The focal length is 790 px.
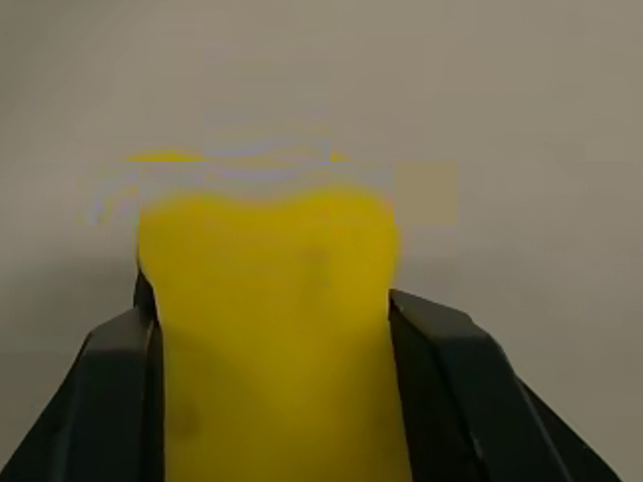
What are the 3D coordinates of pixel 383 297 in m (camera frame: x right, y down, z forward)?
(0.007, 0.007, 0.095)

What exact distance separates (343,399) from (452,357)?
0.015 meters

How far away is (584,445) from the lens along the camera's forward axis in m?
0.074

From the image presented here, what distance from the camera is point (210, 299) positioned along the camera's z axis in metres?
0.091

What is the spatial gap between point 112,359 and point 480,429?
1.39 inches

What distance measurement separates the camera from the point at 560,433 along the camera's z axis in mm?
74

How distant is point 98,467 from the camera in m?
0.063

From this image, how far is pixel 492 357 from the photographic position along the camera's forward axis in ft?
0.268

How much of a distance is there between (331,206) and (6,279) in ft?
0.142

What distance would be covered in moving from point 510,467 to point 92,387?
38mm

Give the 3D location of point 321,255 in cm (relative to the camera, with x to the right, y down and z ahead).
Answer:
(0.0, 0.2, 9.6)

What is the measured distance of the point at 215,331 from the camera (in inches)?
3.53

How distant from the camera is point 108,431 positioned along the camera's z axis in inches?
2.63

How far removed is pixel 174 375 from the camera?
87 millimetres

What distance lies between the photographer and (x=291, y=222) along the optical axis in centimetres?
9.7

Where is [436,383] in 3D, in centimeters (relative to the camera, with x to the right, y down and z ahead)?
(1.1, 1.4, 7.9)
